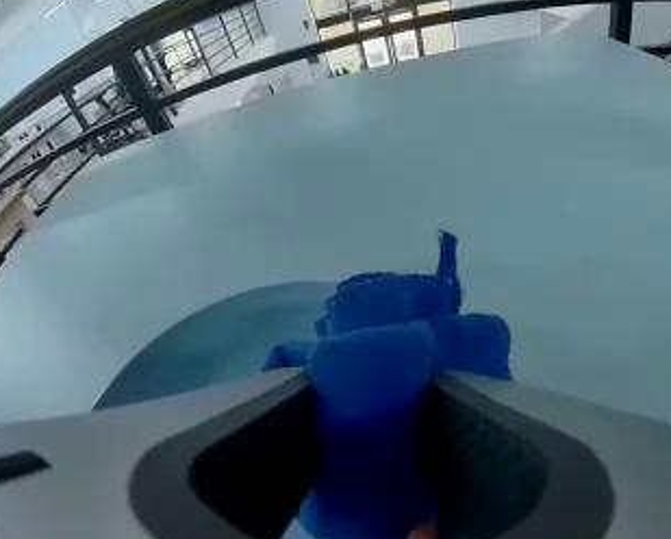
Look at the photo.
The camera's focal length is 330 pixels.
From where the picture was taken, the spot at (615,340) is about 14.6 cm away.
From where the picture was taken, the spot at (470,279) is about 20.6 cm away.
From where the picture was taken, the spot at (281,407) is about 8.3 cm away.
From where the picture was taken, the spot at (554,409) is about 6.6 cm away.
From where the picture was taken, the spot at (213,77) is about 75.6 cm away.
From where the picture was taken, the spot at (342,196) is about 30.4 cm away.
